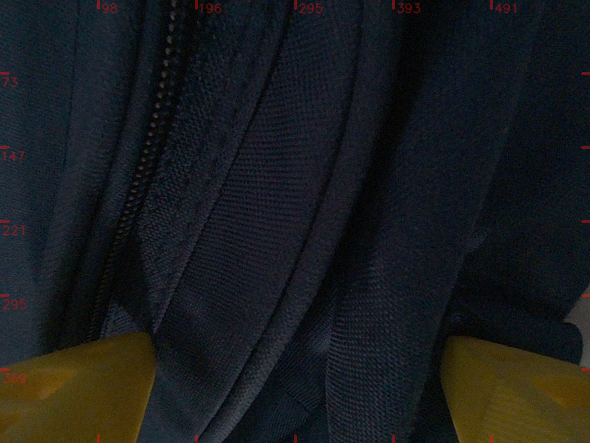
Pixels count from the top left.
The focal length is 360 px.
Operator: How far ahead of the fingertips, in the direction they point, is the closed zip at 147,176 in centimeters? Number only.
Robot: 0.9
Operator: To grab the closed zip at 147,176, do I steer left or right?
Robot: left
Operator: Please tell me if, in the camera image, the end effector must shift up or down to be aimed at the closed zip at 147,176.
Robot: up
